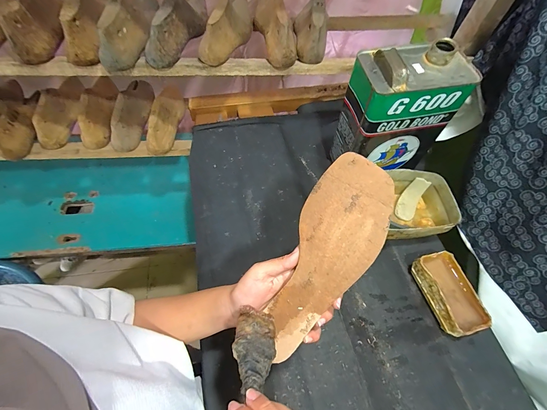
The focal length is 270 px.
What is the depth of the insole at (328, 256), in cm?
27.7
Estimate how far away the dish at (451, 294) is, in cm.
45.8
